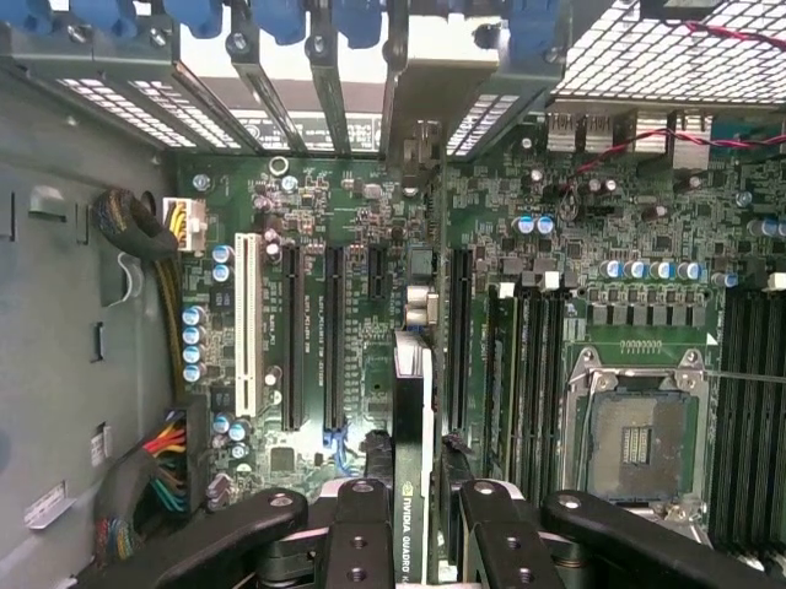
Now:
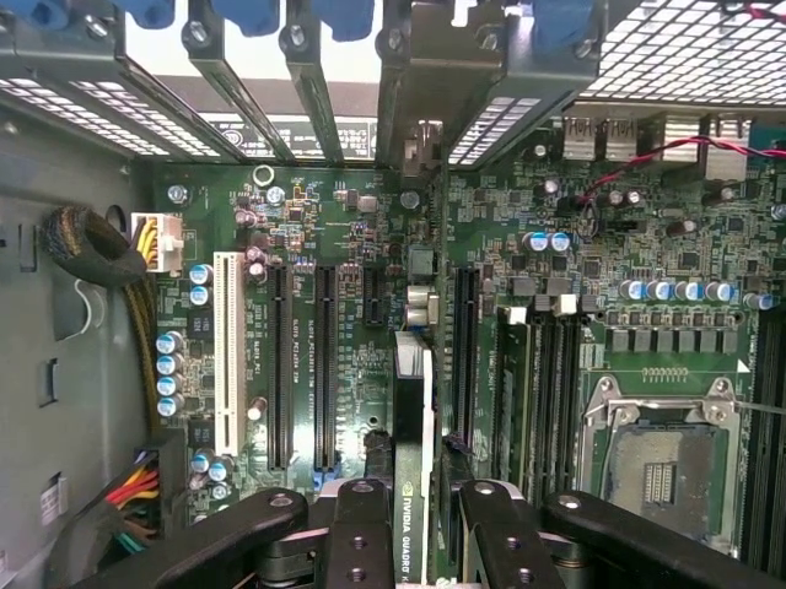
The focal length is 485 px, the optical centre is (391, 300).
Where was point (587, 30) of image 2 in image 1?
[554, 39]
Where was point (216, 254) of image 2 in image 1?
[237, 235]
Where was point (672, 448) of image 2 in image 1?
[647, 413]
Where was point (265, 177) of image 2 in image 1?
[280, 167]
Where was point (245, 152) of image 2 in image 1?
[262, 145]
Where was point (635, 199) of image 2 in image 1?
[612, 187]
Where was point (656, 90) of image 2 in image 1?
[626, 89]
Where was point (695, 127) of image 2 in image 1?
[663, 121]
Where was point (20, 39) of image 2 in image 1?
[97, 48]
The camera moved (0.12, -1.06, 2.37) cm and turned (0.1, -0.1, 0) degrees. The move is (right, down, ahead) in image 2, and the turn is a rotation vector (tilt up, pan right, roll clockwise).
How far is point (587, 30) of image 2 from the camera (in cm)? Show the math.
Match in image 1: (554, 39)
Lens distortion: small
Without the rotation = (554, 39) rotated by (-0.1, 0.1, 0) degrees = (555, 40)
Shift in x = 555 − 587 = -32 px
Pixels from centre = 555 − 391 = 164 px
Depth = (focal length × move right − pixels from centre × move ahead) ÷ shift = (485 × 0.12 − 164 × 2.37) ÷ (-32) = (58.2 − 388.68) ÷ (-32) = -330.48 ÷ (-32) = 10.3 cm
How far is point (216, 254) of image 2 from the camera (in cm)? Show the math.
Match in image 1: (237, 235)
Lens distortion: small
Without the rotation = (237, 235) rotated by (-0.1, 0.1, 0) degrees = (238, 236)
Shift in x = 238 − 216 = 22 px
Pixels from centre = 238 − 391 = -153 px
Depth = (focal length × move right − pixels from centre × move ahead) ÷ shift = (485 × 0.12 − (-153) × 2.37) ÷ 22 = (58.2 − (-362.61)) ÷ 22 = 420.81 ÷ 22 = 19.1 cm
